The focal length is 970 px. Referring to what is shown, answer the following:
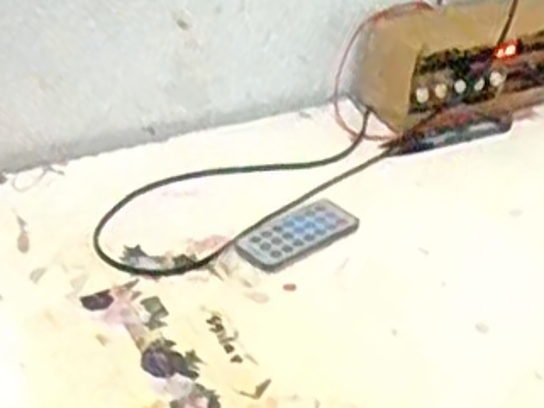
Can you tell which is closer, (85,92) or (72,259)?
(72,259)

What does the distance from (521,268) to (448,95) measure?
190 mm

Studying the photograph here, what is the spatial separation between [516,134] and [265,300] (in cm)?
29.3

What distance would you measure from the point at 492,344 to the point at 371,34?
30.8 cm

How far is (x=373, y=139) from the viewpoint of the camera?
2.544 ft

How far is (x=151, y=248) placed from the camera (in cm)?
65.1

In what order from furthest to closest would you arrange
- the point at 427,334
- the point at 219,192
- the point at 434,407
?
1. the point at 219,192
2. the point at 427,334
3. the point at 434,407

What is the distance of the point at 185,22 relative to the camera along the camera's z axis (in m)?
0.746

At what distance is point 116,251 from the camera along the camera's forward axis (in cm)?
64.3

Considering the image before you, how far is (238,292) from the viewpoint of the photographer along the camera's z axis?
61.9 cm

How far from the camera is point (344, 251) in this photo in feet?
2.147

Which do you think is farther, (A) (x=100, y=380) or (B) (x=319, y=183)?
(B) (x=319, y=183)

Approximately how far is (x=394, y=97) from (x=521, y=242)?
0.564 feet

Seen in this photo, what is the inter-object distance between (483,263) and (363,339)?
4.60 inches

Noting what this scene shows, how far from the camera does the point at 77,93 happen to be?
73.1 cm

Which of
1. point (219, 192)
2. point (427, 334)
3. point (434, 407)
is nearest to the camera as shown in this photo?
point (434, 407)

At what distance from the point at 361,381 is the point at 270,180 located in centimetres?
22.2

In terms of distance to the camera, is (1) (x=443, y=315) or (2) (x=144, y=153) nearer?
(1) (x=443, y=315)

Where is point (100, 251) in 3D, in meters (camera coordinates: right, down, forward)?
(-0.112, 0.031, 0.640)

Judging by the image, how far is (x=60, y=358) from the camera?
1.852 feet

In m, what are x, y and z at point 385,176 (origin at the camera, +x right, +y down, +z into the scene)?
(0.087, -0.021, 0.742)

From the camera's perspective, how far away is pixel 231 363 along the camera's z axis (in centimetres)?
56.6

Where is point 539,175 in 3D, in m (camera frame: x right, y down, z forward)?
(0.205, -0.022, 0.739)
